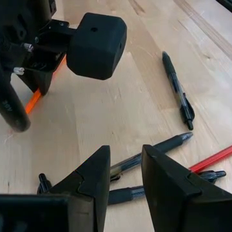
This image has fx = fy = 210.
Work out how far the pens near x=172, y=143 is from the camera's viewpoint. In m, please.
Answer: 0.206 meters
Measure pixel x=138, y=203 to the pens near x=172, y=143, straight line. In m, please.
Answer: 0.067 meters
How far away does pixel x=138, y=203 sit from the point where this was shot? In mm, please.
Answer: 174 millimeters
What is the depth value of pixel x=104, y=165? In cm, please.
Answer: 7.9 centimeters
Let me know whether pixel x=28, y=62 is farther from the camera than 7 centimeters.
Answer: yes
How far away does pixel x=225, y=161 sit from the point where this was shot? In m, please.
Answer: 0.202 meters
